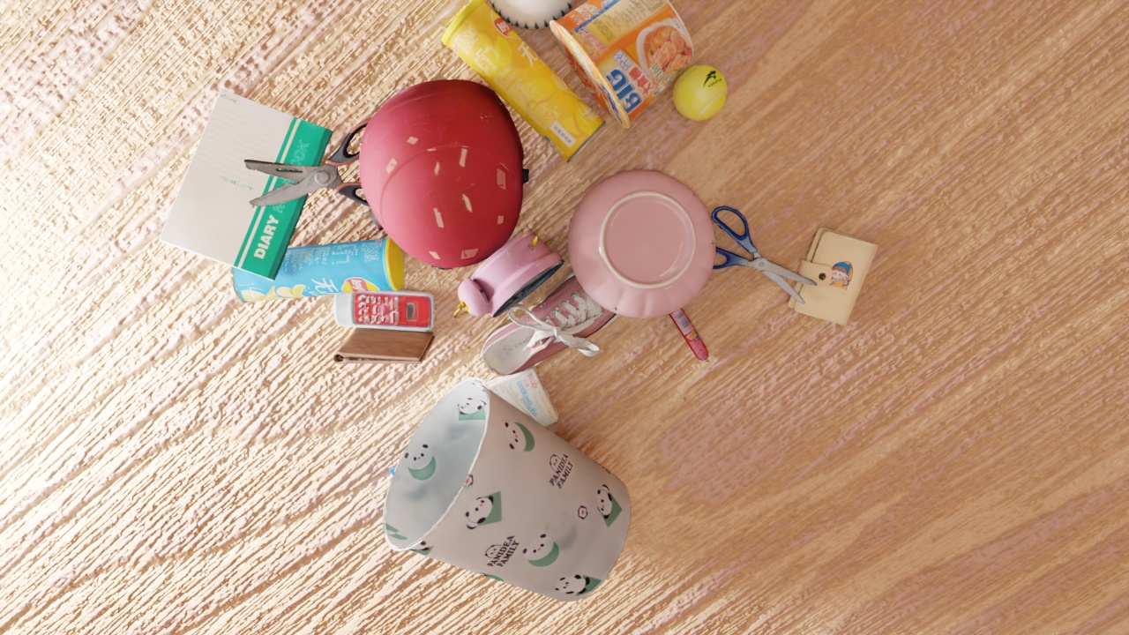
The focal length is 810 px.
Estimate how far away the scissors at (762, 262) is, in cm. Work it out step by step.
Edges: (711, 213), (804, 301)
True size parallel to the image plane ≈ 16.7 cm
Size in pixels = √((804 − 711)² + (301 − 213)²) = 128 px
Distance = focal length × true size / size in pixels = 810 × 16.7 / 128 = 105.7 cm
